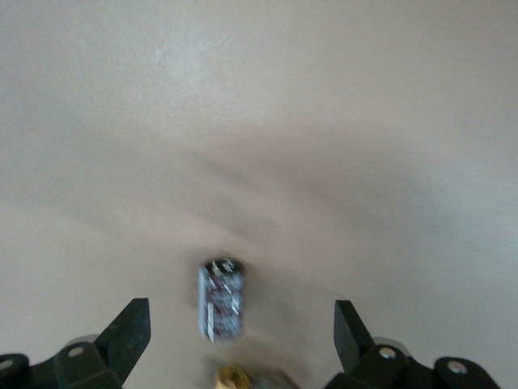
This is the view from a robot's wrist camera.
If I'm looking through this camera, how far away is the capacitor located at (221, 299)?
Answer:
20.4 cm or so.
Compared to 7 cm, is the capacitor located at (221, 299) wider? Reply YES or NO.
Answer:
NO
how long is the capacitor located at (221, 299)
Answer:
My estimate is 5.4 cm.
